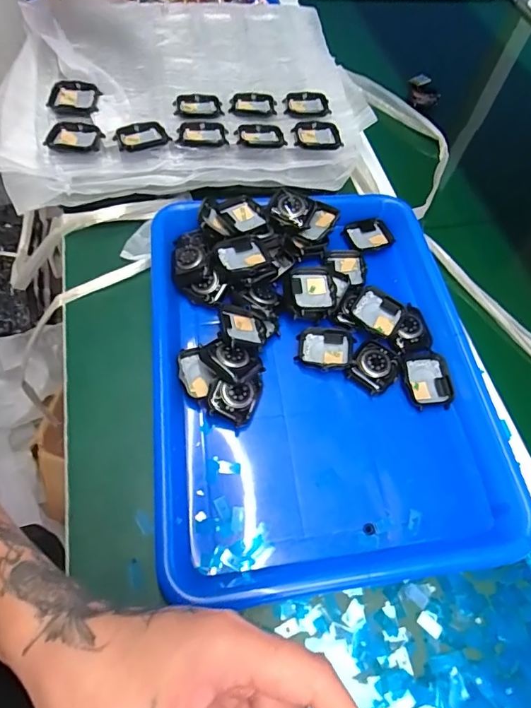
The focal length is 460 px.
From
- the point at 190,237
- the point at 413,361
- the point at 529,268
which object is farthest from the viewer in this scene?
the point at 529,268

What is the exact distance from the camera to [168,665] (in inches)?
7.37

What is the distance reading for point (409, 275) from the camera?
0.43 metres

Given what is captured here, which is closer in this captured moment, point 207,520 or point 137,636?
point 137,636

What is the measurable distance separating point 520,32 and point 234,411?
0.85m

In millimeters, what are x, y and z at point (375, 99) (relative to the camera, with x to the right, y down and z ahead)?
(138, -319, 567)

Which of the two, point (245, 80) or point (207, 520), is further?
point (245, 80)

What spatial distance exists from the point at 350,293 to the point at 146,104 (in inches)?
11.25

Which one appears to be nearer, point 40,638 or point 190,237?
point 40,638

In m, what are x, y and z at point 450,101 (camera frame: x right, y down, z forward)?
(0.388, -0.530, 0.943)

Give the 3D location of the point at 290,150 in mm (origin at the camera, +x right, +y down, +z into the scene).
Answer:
(25, -198, 443)

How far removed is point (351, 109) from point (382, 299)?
8.51 inches

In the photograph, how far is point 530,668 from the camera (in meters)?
0.29

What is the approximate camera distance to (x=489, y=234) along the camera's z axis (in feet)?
6.83

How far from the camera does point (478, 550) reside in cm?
30.0

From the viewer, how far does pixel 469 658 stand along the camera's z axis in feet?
0.96

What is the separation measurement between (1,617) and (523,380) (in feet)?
1.76

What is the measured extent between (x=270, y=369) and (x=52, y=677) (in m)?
0.24

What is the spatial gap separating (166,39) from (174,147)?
0.17 meters

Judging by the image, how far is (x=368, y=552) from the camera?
314 mm

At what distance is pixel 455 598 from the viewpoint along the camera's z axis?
30.9 cm

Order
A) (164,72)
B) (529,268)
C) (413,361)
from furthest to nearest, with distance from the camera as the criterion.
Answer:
(529,268)
(164,72)
(413,361)

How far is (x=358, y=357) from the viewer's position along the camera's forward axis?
0.38 meters
